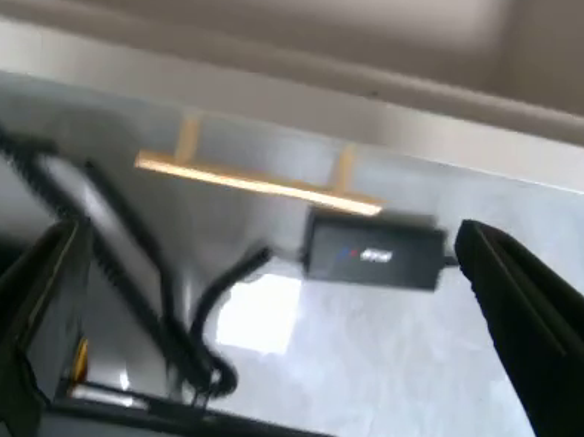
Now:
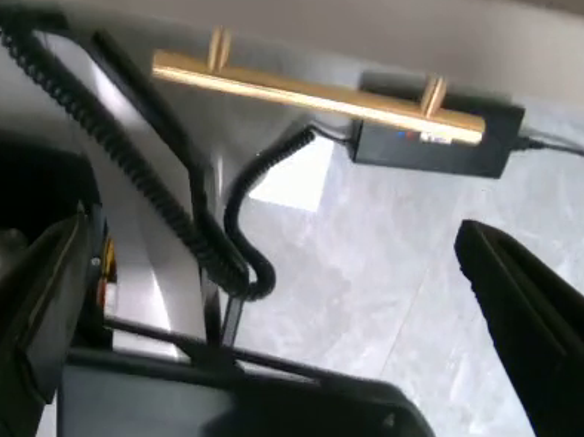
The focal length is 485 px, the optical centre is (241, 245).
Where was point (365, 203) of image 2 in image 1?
[320, 317]
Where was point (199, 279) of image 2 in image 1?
[165, 379]
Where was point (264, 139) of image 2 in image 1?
[227, 261]
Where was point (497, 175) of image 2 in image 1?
[433, 287]
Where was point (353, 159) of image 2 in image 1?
[306, 275]
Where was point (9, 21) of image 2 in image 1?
[18, 149]
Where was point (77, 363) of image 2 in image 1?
[54, 411]
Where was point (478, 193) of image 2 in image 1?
[420, 306]
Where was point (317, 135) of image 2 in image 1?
[274, 256]
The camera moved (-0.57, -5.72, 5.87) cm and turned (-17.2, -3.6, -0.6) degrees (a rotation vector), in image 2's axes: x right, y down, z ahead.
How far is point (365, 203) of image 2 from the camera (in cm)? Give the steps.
Same point in image 1: (320, 317)
Lens distortion: small
With the camera's turn undone = (320, 317) rotated by (17.2, 3.6, 0.6) degrees = (352, 171)
Parallax in y = 171 − 203 = -32 px
Pixels from centre = 171 − 245 = -74 px
Depth = (focal length × move down − pixels from centre × move ahead) ÷ parallax = (485 × (-5.72) − (-74) × 5.87) ÷ (-32) = (-2774.2 − (-434.38)) ÷ (-32) = -2339.82 ÷ (-32) = 73.1 cm
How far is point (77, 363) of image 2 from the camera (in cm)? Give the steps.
Same point in image 1: (54, 411)
Lens distortion: small
With the camera's turn undone = (54, 411) rotated by (17.2, 3.6, 0.6) degrees = (96, 256)
Parallax in y = 256 − 363 = -107 px
Pixels from centre = 256 − 245 = 11 px
Depth = (focal length × move down − pixels from centre × move ahead) ÷ parallax = (485 × (-5.72) − 11 × 5.87) ÷ (-107) = (-2774.2 − 64.57) ÷ (-107) = -2838.77 ÷ (-107) = 26.5 cm
